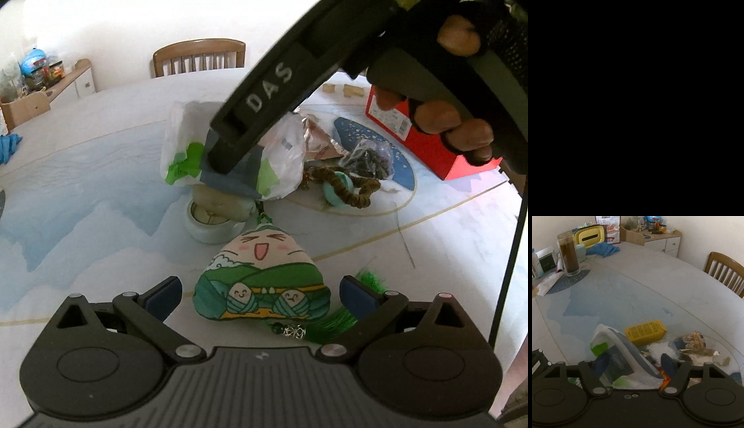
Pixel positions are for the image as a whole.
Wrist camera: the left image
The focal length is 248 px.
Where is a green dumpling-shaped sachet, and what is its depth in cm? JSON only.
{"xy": [264, 280], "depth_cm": 12.9}
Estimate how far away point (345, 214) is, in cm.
23.2
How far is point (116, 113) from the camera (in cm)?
38.4
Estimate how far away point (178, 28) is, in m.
0.891
